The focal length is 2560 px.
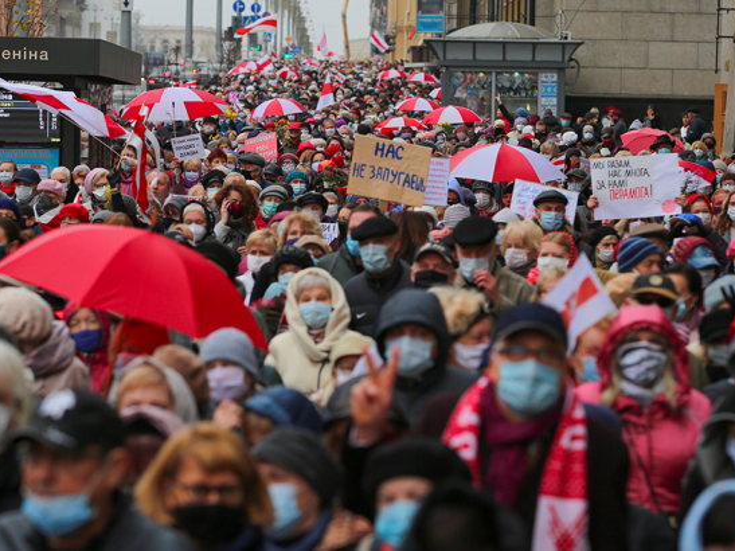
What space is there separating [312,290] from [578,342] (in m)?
2.15

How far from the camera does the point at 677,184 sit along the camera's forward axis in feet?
76.7

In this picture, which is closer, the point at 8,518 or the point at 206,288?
the point at 8,518

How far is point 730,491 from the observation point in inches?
280

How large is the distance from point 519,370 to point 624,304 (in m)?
5.61

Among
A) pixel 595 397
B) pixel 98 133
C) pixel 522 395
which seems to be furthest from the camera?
pixel 98 133

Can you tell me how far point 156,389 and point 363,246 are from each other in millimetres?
6098

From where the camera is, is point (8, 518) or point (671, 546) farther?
point (671, 546)

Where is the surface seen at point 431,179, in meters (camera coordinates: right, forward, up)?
(0.59, 23.57, 0.89)

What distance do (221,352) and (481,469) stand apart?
3012mm

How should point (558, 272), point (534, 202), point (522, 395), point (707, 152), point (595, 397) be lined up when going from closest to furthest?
point (522, 395) < point (595, 397) < point (558, 272) < point (534, 202) < point (707, 152)

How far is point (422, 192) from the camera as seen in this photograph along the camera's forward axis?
70.1 feet

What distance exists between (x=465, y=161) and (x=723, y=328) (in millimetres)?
13061

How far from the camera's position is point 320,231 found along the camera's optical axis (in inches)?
742

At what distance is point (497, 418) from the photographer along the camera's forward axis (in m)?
8.20

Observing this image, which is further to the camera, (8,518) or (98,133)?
(98,133)

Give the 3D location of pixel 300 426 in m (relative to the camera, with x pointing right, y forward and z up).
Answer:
(-0.25, 9.64, -0.57)

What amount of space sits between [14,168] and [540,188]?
923cm

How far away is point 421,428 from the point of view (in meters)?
8.82

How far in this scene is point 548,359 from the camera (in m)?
8.19

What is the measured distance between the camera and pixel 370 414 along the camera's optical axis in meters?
9.20

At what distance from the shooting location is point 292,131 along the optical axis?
45238 millimetres

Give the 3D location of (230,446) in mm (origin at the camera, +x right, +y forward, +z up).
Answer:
(-410, 7669, -513)
